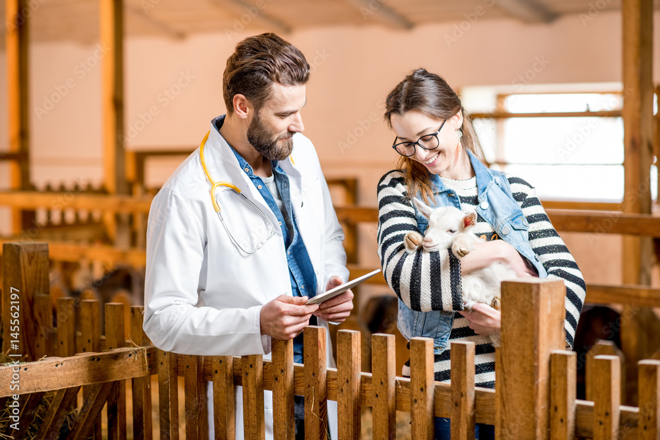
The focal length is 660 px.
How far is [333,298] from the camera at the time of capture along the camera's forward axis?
5.57 feet

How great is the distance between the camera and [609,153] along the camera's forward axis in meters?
6.64

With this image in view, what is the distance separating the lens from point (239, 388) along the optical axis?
6.04 ft

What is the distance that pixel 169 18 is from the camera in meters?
8.66

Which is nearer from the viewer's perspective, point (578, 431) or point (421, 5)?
point (578, 431)

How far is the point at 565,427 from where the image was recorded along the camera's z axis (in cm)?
131

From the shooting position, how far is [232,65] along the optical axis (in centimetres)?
178

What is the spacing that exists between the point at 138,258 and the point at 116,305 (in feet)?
9.11

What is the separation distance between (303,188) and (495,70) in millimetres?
5784

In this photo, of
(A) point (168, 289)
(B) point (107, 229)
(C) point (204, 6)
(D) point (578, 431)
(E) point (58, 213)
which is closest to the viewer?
(D) point (578, 431)

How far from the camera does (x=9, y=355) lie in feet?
7.66

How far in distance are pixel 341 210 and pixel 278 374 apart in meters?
2.42

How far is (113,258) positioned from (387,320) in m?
2.10

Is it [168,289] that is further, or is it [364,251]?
[364,251]

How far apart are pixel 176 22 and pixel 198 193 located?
7.76 metres

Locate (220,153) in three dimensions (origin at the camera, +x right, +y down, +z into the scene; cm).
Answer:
(-30, -18, 178)

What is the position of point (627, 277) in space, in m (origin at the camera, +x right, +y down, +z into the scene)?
(1.82, 0.35, 4.00)

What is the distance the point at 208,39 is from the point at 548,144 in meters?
4.87

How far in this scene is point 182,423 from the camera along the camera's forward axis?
3.97 meters

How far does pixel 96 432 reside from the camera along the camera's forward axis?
6.89ft

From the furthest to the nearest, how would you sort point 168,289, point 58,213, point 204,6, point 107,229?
1. point 58,213
2. point 204,6
3. point 107,229
4. point 168,289

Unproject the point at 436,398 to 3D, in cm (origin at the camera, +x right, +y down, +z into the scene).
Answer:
(24, 41, 149)

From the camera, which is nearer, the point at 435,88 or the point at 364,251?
the point at 435,88
